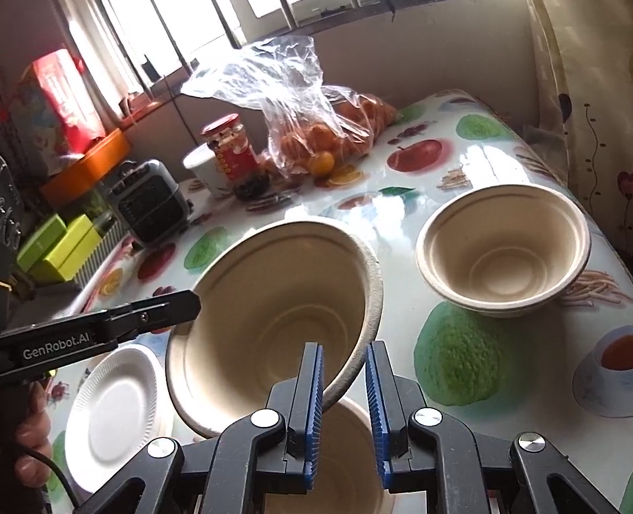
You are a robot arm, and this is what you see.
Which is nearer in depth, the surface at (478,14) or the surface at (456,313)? surface at (456,313)
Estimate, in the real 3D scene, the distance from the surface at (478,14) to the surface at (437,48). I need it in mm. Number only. 123
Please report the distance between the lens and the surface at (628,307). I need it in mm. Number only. 170
